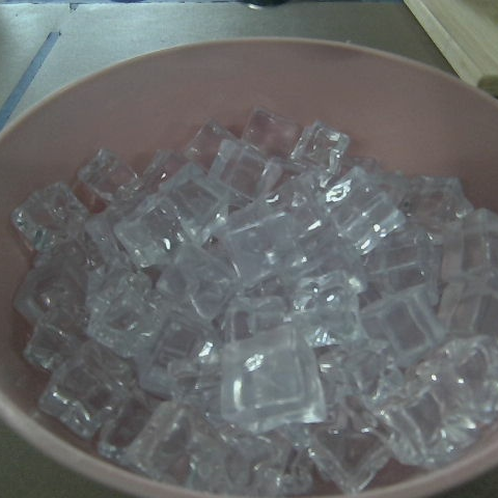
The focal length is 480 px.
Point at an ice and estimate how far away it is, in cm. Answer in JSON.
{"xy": [271, 386], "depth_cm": 14.0}
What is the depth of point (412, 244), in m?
0.19
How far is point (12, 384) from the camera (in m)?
0.13
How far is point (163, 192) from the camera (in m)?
0.20
